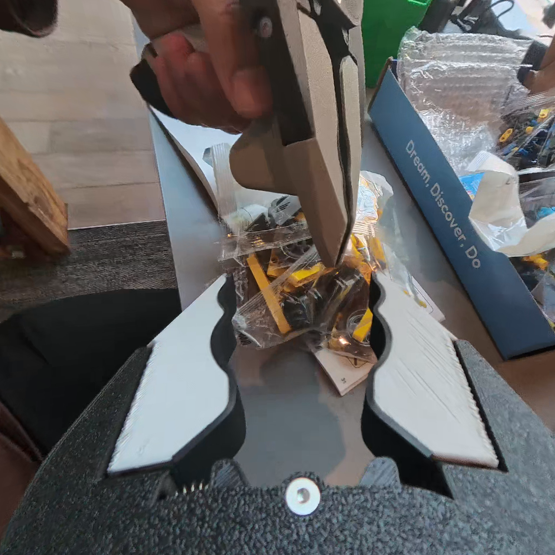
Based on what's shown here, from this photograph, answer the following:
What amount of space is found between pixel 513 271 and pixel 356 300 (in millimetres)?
136

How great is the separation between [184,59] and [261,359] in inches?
7.10

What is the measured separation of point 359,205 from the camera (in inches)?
9.29

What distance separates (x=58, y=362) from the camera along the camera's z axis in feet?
0.982

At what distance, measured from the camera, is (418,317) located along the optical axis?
0.323 ft

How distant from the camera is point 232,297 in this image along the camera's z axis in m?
0.126

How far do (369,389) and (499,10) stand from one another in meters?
0.759

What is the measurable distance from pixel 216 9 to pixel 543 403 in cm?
34.6

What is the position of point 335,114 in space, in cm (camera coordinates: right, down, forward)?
(2.7, -7.1, 13.9)

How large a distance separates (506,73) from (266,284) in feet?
1.316

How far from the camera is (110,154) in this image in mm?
1198

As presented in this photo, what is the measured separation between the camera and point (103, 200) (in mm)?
1097

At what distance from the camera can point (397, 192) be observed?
1.069ft

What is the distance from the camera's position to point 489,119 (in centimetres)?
38.3

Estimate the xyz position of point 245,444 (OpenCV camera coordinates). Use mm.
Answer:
(-20, 113, 194)

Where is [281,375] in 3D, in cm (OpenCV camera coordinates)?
(0.5, 7.5, 21.9)

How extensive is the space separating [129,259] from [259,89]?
3.188 ft

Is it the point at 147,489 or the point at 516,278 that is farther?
the point at 516,278

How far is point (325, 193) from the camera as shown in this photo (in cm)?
13.7
